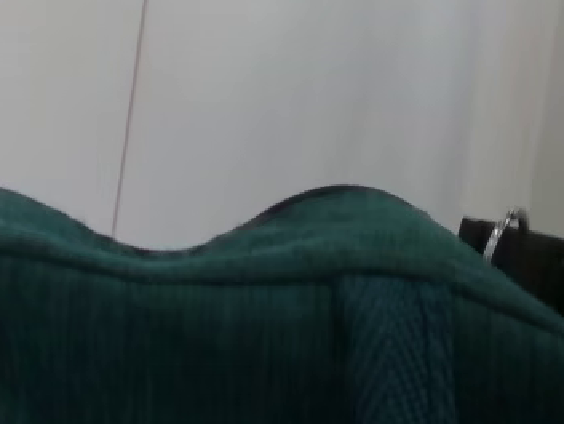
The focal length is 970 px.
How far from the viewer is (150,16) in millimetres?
670

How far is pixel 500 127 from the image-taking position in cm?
139.7

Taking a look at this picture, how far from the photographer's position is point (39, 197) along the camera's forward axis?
1.953 ft

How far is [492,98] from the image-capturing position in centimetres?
135.0

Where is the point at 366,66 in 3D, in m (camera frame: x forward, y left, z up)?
(0.978, -0.085, 0.147)

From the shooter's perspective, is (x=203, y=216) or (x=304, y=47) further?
(x=304, y=47)

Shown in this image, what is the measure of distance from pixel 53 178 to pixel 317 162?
349mm

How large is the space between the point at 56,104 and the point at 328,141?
1.210 ft

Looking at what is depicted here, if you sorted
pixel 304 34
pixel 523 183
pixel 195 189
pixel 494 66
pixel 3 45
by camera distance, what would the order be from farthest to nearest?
pixel 523 183 > pixel 494 66 > pixel 304 34 > pixel 195 189 > pixel 3 45

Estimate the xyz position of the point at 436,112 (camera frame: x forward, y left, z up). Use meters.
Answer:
(1.166, -0.187, 0.120)

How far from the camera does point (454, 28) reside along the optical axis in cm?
118.1

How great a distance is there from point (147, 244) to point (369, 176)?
37.2 cm

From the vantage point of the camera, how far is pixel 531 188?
1.60 metres

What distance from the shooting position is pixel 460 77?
1226mm

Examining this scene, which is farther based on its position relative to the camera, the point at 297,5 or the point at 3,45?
the point at 297,5

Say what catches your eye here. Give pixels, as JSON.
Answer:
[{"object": "ring", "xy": [494, 242]}]

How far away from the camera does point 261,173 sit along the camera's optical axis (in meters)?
0.82

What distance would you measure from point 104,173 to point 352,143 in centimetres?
37.4
